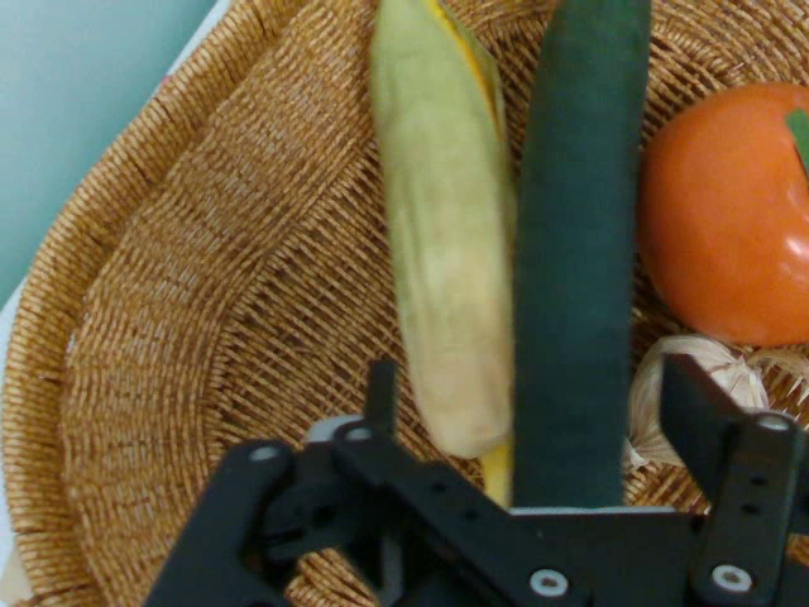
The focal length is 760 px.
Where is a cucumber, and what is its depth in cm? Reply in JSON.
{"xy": [574, 262], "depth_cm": 23.7}
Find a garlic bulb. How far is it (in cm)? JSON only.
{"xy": [728, 369], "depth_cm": 25.9}
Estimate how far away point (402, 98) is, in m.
0.271
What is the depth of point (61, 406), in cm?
26.1
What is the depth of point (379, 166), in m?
0.299
